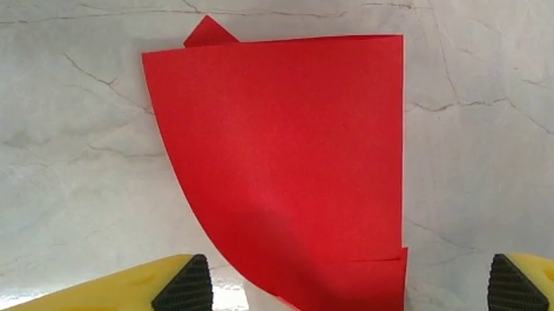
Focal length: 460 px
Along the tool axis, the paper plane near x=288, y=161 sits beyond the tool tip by 3.6 inches.
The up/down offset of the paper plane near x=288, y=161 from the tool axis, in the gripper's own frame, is 1.3 inches down.
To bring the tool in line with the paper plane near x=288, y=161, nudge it left.
